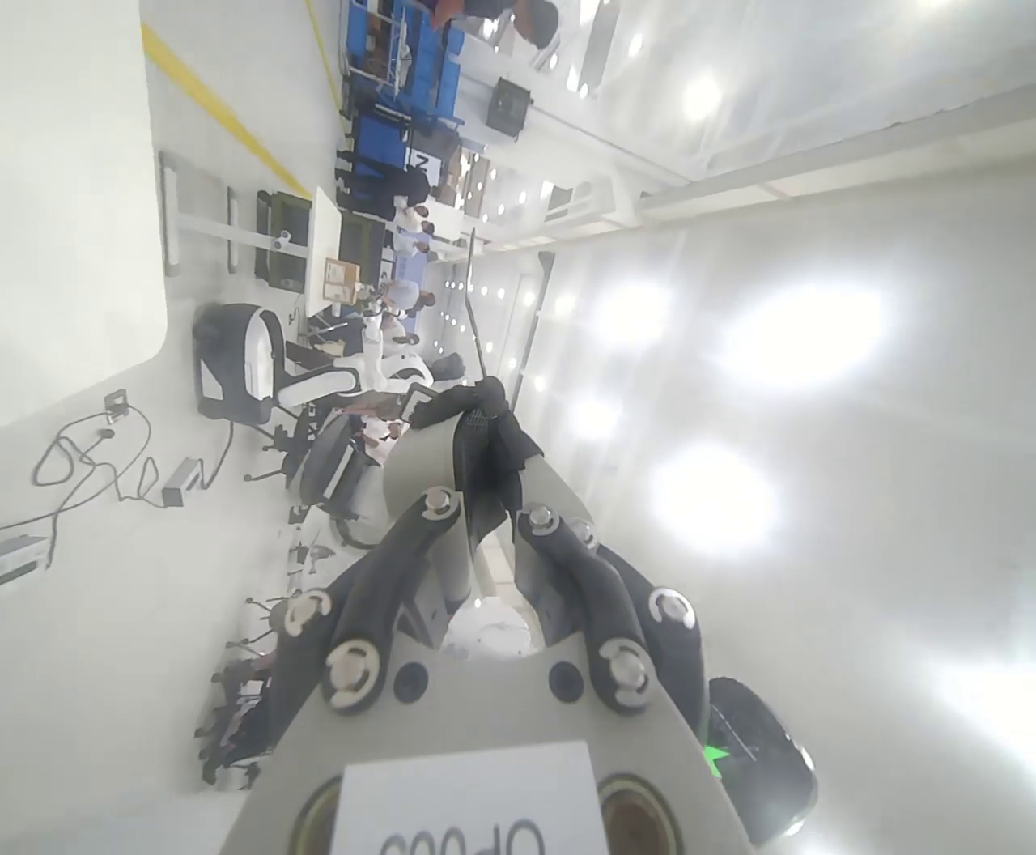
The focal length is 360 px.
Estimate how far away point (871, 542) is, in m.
3.247
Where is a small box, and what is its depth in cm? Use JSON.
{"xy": [340, 274], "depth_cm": 213.5}
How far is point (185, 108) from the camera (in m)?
1.683
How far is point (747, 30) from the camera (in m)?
3.879
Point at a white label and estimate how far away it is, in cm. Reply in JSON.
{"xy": [530, 800], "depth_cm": 4.6}
